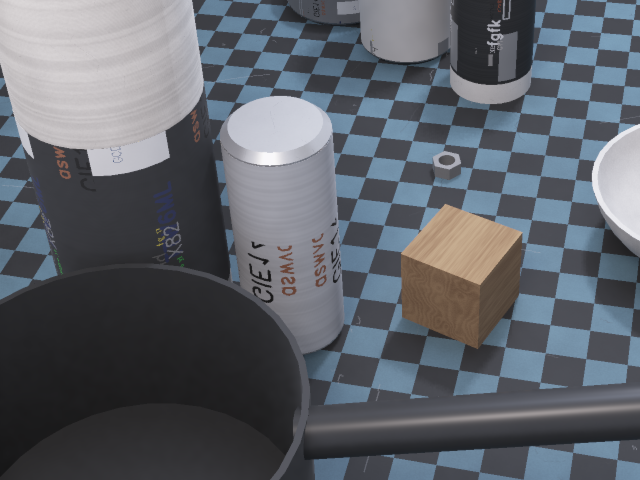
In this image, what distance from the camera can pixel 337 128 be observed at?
805 mm

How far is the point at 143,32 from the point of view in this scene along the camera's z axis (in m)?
0.52

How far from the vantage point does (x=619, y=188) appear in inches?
28.09

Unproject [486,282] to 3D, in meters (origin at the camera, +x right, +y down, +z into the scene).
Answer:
(0.084, 0.021, 0.629)

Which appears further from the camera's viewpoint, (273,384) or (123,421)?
(123,421)

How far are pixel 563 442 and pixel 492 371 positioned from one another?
0.16 meters

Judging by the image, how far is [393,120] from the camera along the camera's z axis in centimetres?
80.8

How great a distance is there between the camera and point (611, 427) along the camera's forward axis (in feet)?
1.54

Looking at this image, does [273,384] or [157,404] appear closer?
[273,384]

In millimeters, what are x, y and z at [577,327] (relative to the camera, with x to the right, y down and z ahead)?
(136, 46, 660)

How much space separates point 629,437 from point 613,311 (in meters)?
0.20

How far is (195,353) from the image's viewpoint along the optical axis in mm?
603

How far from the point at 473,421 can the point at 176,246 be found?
18.1 centimetres

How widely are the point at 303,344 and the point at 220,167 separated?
0.18m

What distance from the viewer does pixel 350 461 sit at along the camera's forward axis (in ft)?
1.98

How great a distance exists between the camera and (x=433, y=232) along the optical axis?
2.145 ft

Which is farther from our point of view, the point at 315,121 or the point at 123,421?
the point at 123,421
